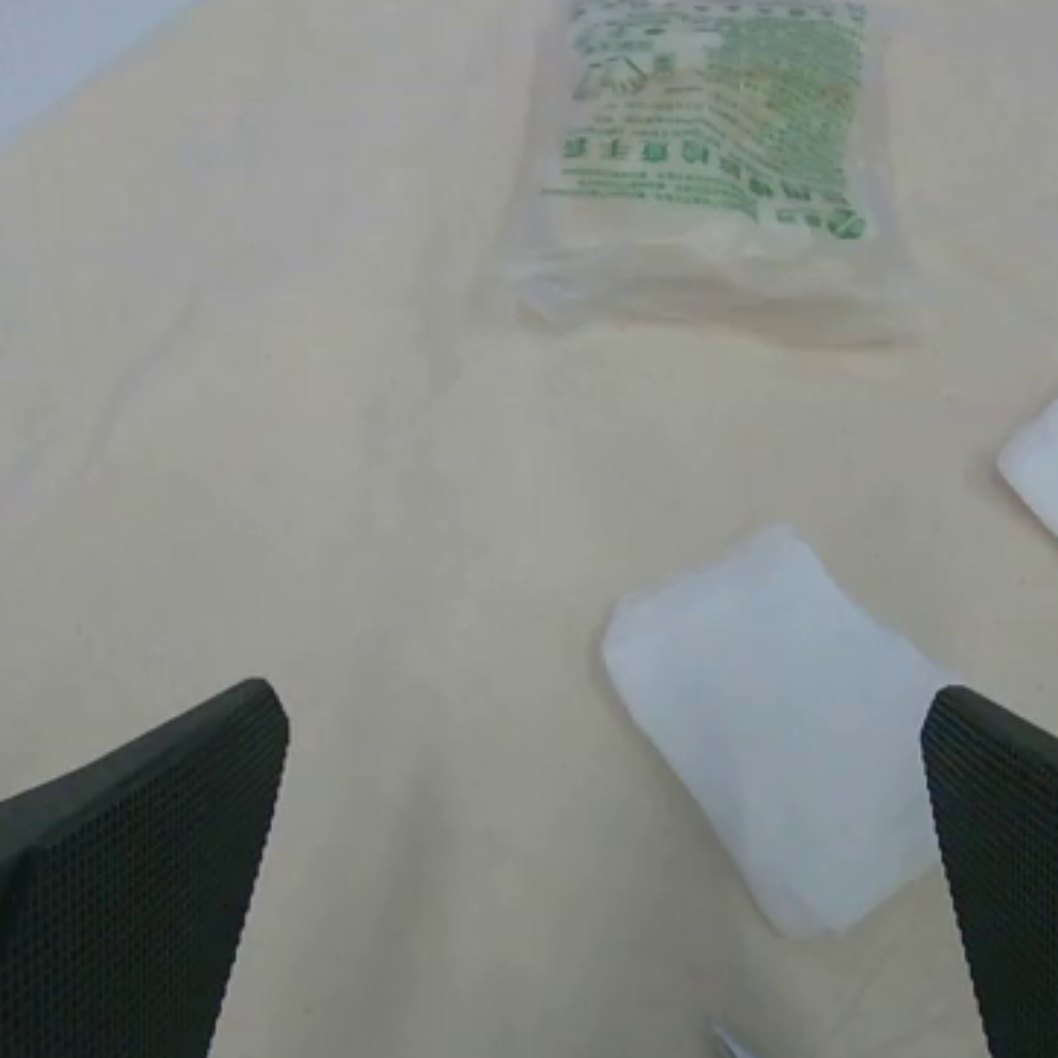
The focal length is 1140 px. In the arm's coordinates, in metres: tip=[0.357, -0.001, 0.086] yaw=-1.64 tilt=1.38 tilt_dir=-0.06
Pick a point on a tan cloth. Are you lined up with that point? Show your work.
Tan cloth: pixel (190, 412)
Spot straight below the gripper: (626, 874)
Gap right in the image ≈ -0.101 m
Gap up in the image ≈ 0.106 m
Image right, in the arm's axes = (cos(yaw), sin(yaw)) = (cos(-1.64), sin(-1.64)) = (-0.069, -0.998)
Image up, in the arm's axes = (-sin(yaw), cos(yaw)) = (0.998, -0.069)
Move = gap right · image right + gap up · image up = -0.101 · (-0.069, -0.998) + 0.106 · (0.998, -0.069) = (0.113, 0.093) m
Target = tip + move = (0.357, -0.001) + (0.113, 0.093) = (0.470, 0.092) m
Distance to move = √(0.113² + 0.093²) = 0.146 m
Lined up (within 0.02 m)? 0.146 ≥ 0.02, so no
